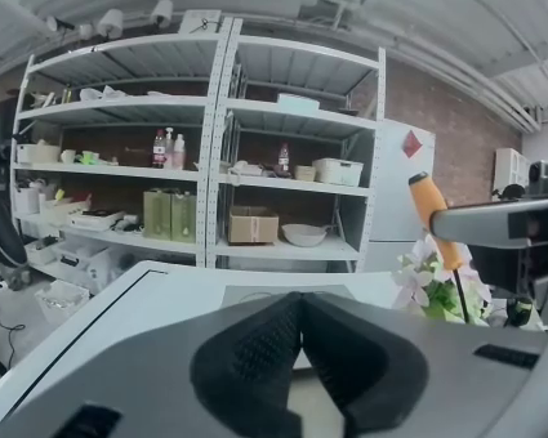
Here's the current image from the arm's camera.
> Compute the depth of the screwdriver located at (424, 193) in camera coordinates. Measure in feet.
0.5
> How far is pixel (310, 41) from the screwdriver located at (424, 193)? Measure in feet.
6.9
> Given pixel (395, 168) and pixel (352, 160), return the one closer to the camera.
pixel (395, 168)
> Tell me the distance from the viewpoint to pixel (261, 202). Measure in feet.
5.6
> i need the depth for pixel (310, 41)
Measure in feet.
4.6
> Guess how far pixel (415, 67) is from the lens. Measure in feet.
4.8
> What depth does the camera see pixel (445, 277) at? Measure in feet.
0.7
> Can you tell how far pixel (121, 129) is from the camera? Measure in feet.
4.9
